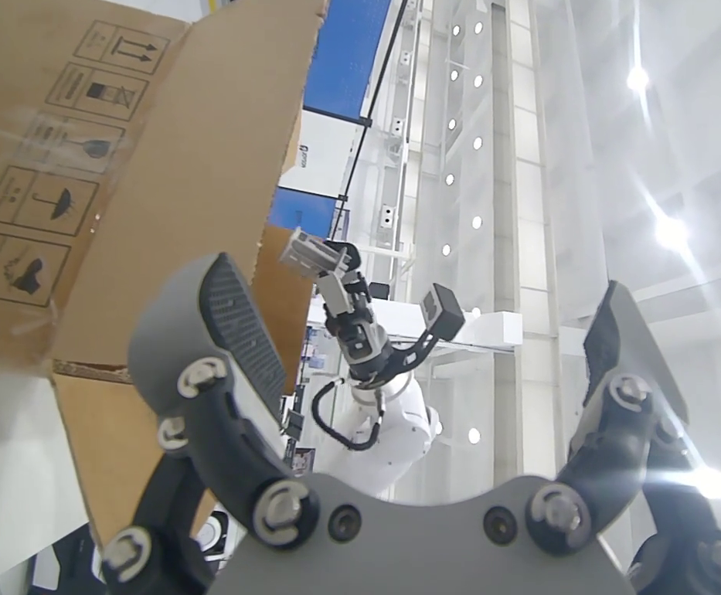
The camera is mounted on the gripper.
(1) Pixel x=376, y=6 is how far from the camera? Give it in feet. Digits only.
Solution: 6.9
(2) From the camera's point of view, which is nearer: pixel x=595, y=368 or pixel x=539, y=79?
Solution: pixel x=595, y=368
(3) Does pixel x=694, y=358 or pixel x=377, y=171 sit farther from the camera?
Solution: pixel x=377, y=171
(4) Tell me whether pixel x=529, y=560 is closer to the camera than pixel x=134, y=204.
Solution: yep
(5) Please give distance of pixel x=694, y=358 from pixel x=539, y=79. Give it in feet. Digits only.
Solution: 15.7
